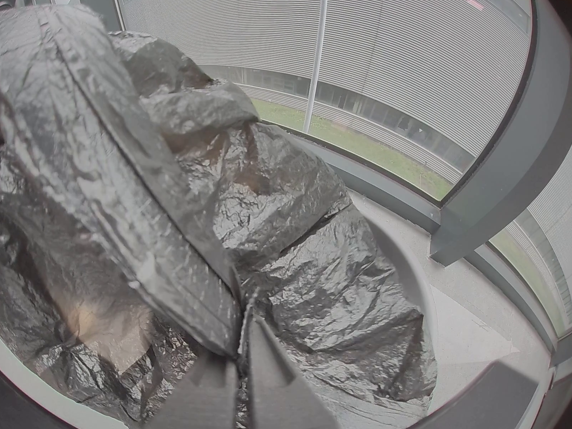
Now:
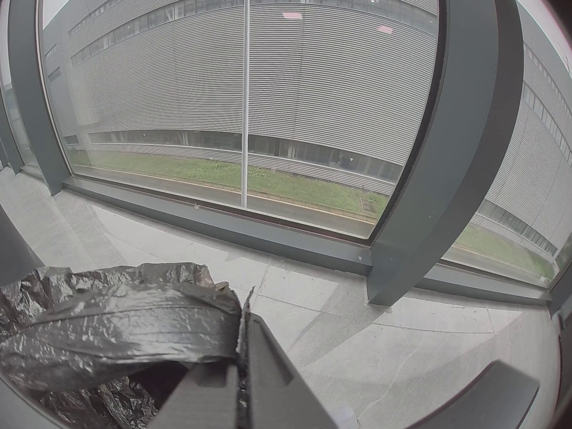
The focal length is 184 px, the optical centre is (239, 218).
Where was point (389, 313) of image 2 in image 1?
[443, 272]
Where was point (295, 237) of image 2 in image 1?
[379, 180]
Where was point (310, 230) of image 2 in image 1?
[392, 178]
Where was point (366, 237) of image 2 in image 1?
[439, 199]
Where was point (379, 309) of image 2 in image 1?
[436, 266]
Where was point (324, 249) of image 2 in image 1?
[402, 197]
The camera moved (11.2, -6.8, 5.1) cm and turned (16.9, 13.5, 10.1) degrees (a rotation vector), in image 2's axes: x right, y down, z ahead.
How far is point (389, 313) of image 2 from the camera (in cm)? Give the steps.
In image 1: (443, 272)
Lens distortion: too large to triangulate
Depth by eye ≈ 33.0 cm
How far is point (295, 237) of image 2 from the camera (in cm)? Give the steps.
In image 1: (379, 180)
Lens distortion: too large to triangulate
Depth by eye ≈ 46.2 cm
